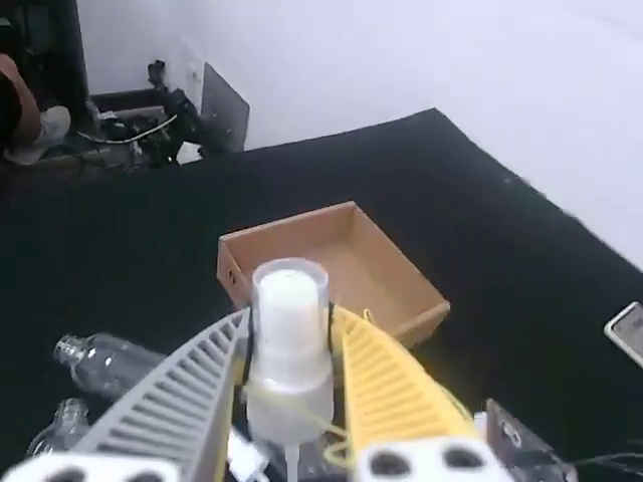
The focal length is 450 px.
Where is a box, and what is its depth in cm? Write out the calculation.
Location: (285, 228)
Endpoints: (220, 238), (434, 286)
Span in pixels = √((434 − 220)² + (286 − 238)²) = 219 px
True span ≈ 21.4 cm
Depth = focal length × true span ÷ span in pixels = 450 × 21.4 ÷ 219 = 44.0 cm
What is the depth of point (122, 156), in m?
1.47
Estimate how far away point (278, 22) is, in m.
1.07
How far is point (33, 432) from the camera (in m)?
0.33
